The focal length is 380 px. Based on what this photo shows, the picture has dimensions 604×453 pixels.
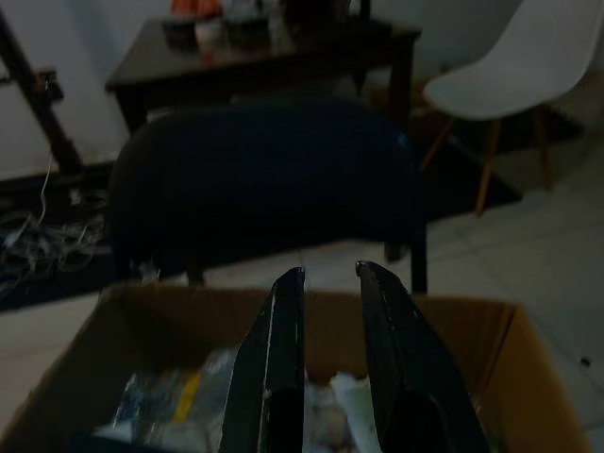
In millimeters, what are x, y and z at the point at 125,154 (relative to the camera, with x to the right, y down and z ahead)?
(-232, -90, 511)

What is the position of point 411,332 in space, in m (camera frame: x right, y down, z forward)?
(0.022, 0.022, 0.078)

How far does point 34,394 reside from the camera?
0.36m

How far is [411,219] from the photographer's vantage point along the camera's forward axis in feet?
1.58

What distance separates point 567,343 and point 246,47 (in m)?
1.05

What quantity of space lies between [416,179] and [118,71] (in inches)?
29.44

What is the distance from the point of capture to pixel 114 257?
21.11 inches

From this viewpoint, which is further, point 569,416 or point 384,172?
point 384,172

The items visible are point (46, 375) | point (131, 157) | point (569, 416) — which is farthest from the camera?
point (131, 157)

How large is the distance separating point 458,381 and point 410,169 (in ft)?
1.39

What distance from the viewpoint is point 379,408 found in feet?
0.24

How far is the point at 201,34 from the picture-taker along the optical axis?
106.3 centimetres

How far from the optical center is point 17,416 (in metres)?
0.35

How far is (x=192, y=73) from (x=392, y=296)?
845mm

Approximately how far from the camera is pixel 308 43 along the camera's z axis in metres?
0.87

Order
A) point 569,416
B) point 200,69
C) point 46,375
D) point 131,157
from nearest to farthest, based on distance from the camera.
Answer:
point 569,416 < point 46,375 < point 131,157 < point 200,69

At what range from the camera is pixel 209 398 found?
1.514 feet

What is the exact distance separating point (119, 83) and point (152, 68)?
9.7 centimetres

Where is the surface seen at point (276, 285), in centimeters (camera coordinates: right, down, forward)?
(-0.6, 1.5, 9.3)

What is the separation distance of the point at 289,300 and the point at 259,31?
1096 mm

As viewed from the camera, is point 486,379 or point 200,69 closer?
point 486,379

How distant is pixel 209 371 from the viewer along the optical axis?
46.7 centimetres

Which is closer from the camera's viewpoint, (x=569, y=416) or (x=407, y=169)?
(x=569, y=416)
